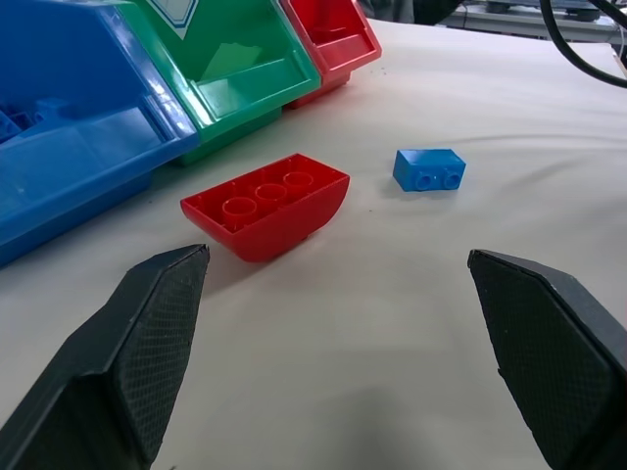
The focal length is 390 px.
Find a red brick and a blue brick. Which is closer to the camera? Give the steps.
Red brick: at (267, 205), depth ~ 15.4 cm
Blue brick: at (430, 169), depth ~ 20.4 cm
Depths: 15.4 < 20.4
Closer: red brick
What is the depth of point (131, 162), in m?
0.16
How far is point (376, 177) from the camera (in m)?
0.22
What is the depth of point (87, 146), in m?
0.15
